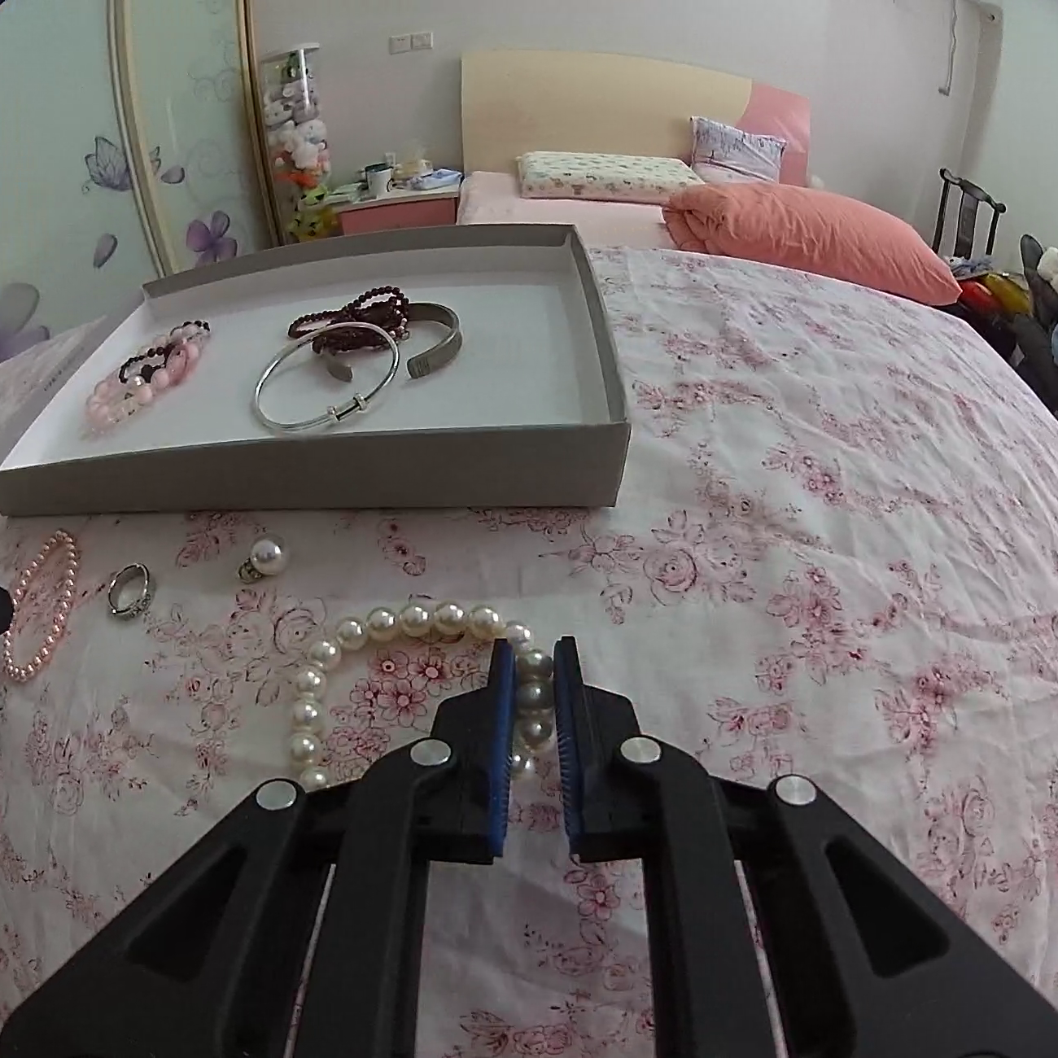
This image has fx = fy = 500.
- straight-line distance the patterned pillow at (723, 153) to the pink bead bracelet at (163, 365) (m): 2.112
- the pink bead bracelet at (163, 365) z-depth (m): 0.219
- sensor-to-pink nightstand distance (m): 1.522
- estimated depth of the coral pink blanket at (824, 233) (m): 0.824
